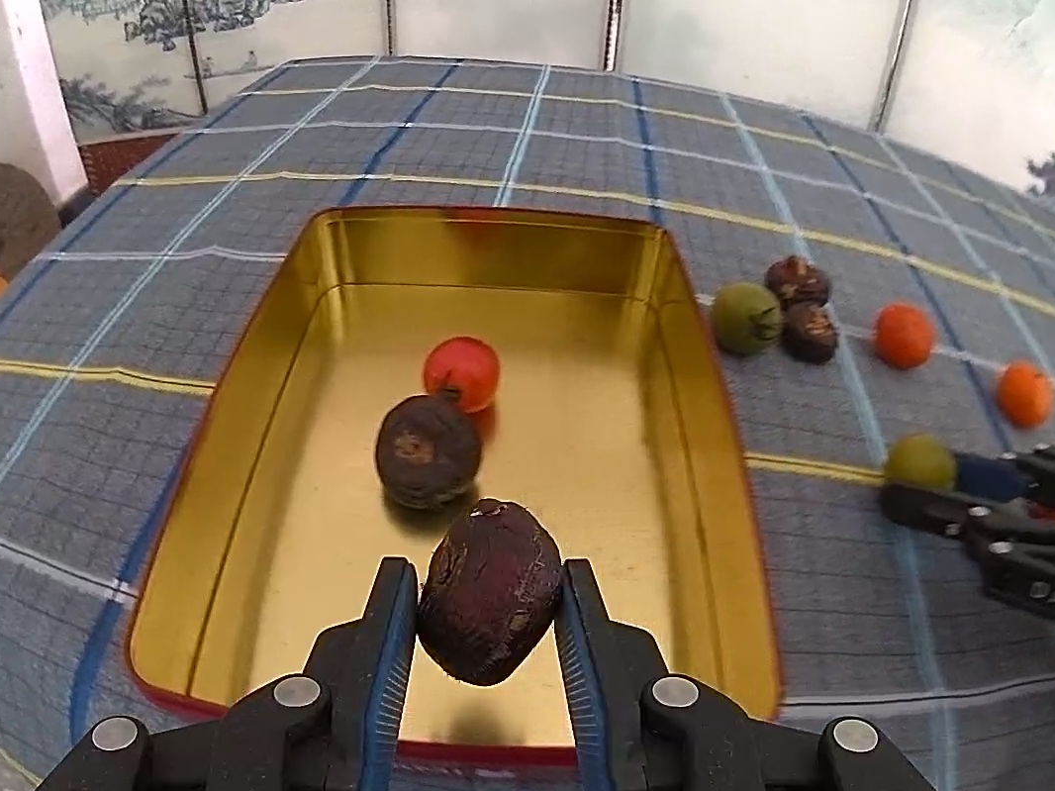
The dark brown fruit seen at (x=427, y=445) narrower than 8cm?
yes
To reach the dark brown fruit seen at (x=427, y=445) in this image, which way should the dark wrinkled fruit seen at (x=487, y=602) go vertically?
up
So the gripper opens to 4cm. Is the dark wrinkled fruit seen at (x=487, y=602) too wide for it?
no
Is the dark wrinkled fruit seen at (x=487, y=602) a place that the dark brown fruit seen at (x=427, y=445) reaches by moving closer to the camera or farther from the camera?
closer
